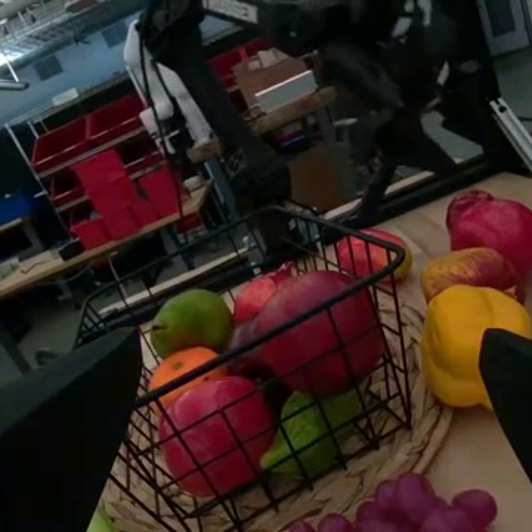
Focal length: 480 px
### If the gripper stays put, must the green pear near (194, 316) move to the right to align with it?
[A] No
[B] Yes
[B]

### quick one: in the image, would the red pomegranate near (226, 396) go down or up to get to the green pear near (194, 316)?
[A] up
[B] down
[A]

### In the image, to move the green pear near (194, 316) to the basket near (384, 413), is the direction down or up?
[A] up
[B] down
[B]

### Which horizontal direction does the green pear near (194, 316) take toward the basket near (384, 413) in this image, right or left?
[A] right
[B] left
[A]

### Which way must the red pomegranate near (226, 396) move to reach the basket near (384, 413), left or right?
[A] left
[B] right
[B]

